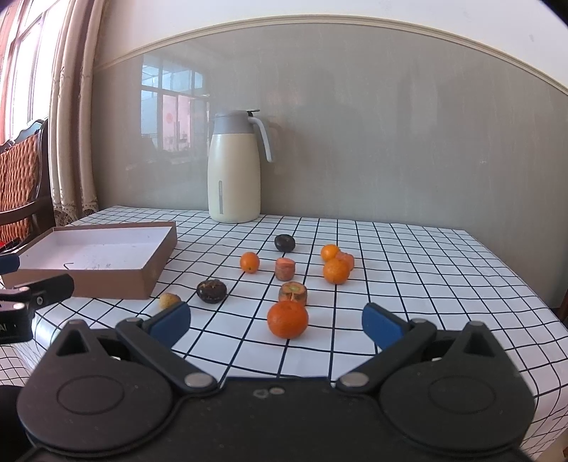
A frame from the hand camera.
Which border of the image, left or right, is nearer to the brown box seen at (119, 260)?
left
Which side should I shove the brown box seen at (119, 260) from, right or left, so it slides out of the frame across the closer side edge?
right
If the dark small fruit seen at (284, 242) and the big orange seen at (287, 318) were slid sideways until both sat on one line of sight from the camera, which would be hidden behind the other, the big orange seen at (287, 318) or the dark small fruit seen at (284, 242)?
the dark small fruit
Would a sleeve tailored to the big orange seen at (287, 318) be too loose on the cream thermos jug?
no
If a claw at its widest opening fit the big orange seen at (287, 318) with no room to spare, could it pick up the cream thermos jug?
no
